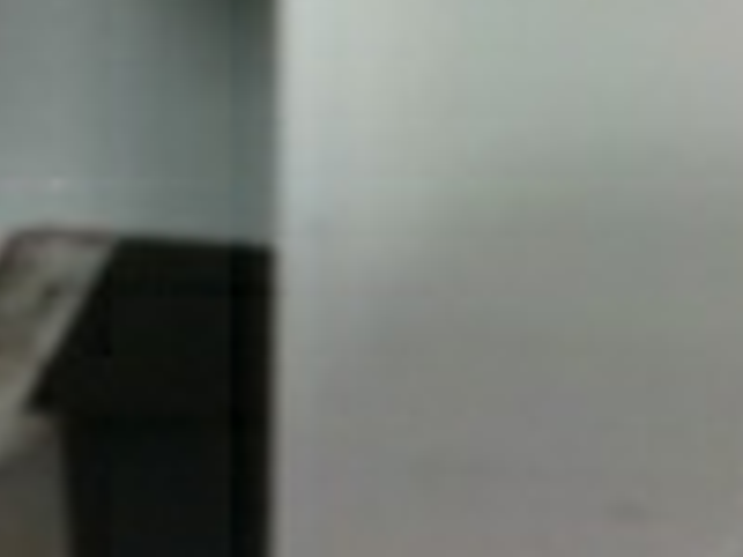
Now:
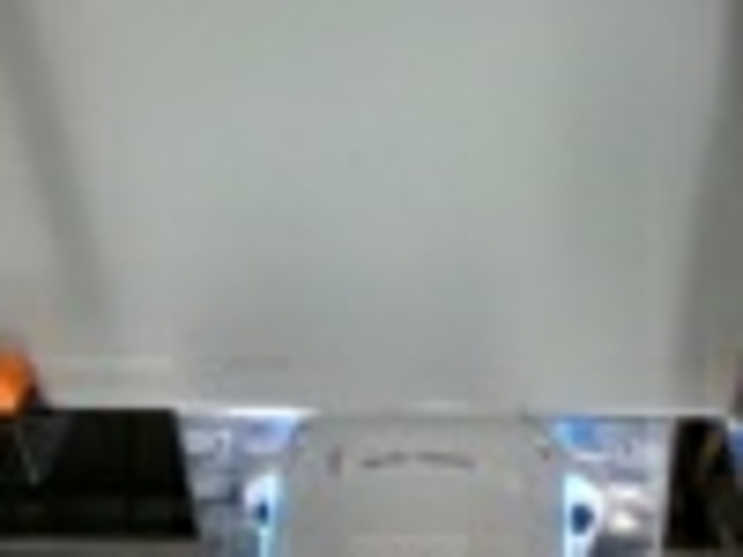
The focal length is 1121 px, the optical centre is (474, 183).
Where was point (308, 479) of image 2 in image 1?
out of view
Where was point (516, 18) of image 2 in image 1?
out of view
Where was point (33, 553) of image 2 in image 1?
out of view
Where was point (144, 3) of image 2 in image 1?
out of view
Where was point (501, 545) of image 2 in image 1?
out of view
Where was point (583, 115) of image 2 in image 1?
out of view
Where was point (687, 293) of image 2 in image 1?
out of view
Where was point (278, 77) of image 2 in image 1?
out of view
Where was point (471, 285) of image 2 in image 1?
out of view
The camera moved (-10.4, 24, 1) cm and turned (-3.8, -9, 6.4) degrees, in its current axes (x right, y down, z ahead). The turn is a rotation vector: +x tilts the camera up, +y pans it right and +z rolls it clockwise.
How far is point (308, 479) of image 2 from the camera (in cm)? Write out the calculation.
Same point in image 1: out of view, so can't triangulate
Depth by eye ≈ 53.4 cm
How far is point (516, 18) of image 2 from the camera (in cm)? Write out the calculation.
Same point in image 1: out of view, so can't triangulate
Depth by eye ≈ 33.1 cm
